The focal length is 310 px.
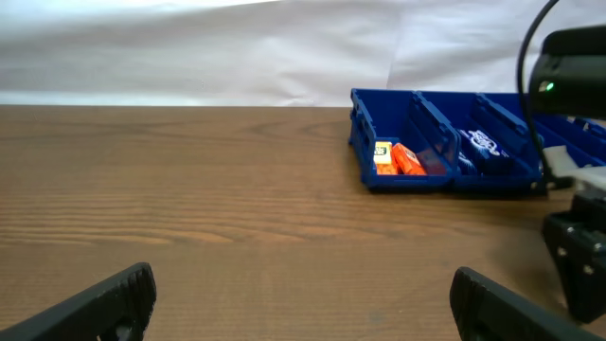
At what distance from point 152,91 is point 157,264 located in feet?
1.35

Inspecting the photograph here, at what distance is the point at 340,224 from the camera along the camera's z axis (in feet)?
1.13

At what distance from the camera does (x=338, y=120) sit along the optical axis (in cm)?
56.6

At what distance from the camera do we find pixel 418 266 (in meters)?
0.30

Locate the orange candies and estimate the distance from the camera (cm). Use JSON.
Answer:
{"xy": [398, 158], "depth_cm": 40.1}

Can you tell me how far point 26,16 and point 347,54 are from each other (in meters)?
0.56

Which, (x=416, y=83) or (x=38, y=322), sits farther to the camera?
(x=416, y=83)

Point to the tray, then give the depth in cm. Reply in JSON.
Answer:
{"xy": [402, 182], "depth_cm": 36.9}

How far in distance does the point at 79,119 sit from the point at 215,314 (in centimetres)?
48.1

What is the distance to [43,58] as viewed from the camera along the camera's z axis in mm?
553

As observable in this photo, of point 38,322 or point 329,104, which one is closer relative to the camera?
point 38,322

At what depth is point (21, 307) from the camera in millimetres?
251

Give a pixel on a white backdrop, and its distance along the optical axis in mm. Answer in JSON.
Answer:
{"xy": [189, 47], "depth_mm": 548}

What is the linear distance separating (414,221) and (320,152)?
0.18 meters

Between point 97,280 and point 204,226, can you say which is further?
point 204,226

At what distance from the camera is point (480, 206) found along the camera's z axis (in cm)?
37.3

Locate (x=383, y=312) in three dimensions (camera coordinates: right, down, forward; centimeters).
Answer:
(7.3, 11.8, 25.7)

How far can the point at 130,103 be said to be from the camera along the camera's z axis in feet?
1.97

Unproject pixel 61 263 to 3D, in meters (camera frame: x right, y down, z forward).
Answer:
(-0.223, 0.088, 0.289)

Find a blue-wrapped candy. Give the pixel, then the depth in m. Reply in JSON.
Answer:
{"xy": [483, 142], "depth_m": 0.405}

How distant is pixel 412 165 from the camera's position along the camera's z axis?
1.303 ft
